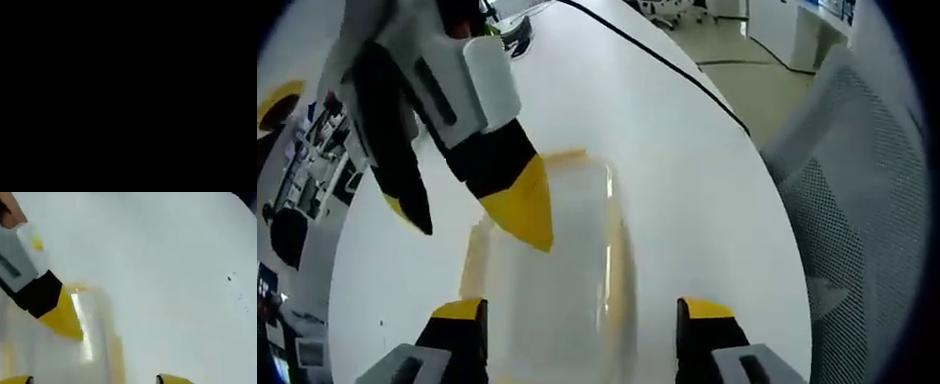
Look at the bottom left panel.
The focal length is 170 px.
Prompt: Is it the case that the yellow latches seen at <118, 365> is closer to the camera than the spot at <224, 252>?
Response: yes

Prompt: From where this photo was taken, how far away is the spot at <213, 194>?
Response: 0.601 m

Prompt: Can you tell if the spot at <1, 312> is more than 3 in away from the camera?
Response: yes

